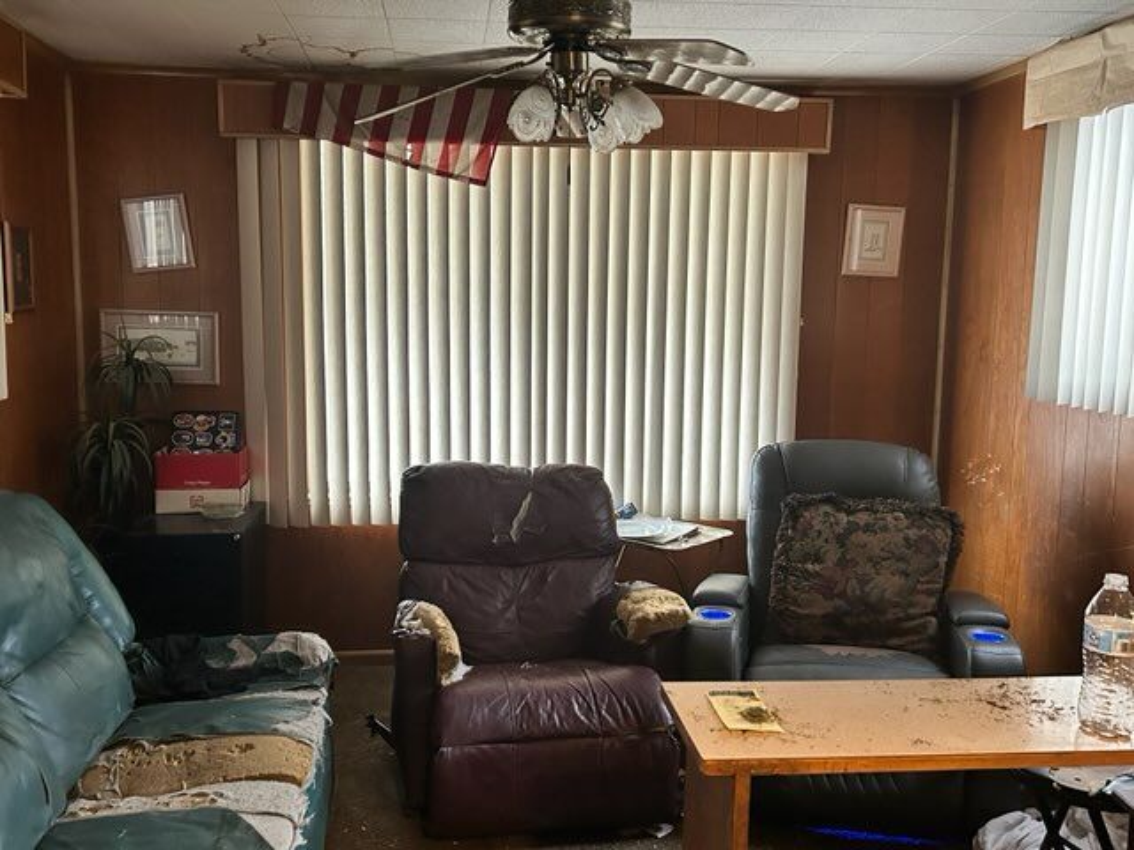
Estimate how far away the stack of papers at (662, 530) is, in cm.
408.6
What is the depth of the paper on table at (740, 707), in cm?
254.5
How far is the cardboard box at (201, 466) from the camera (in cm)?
409.0
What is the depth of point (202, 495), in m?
4.098
